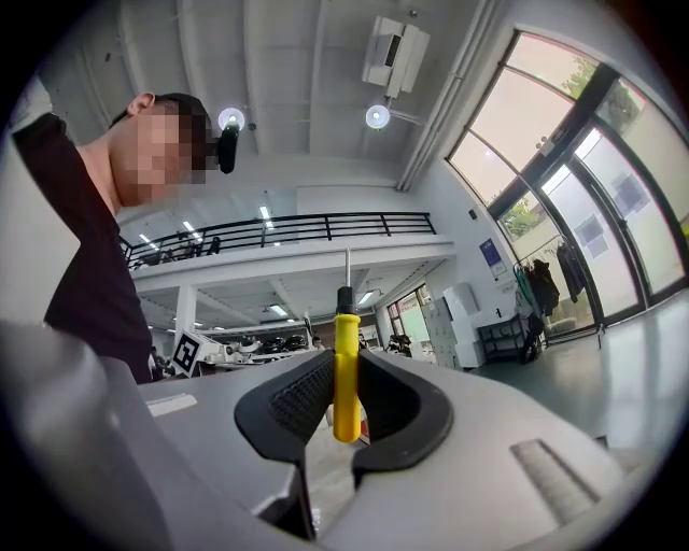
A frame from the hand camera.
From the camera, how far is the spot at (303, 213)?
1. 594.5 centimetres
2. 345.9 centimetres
2

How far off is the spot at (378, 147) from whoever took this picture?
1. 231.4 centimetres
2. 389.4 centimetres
2

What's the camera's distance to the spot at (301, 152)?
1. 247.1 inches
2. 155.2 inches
2

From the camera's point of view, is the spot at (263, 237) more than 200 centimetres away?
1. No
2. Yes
2

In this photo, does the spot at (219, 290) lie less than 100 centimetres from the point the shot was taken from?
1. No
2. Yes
1

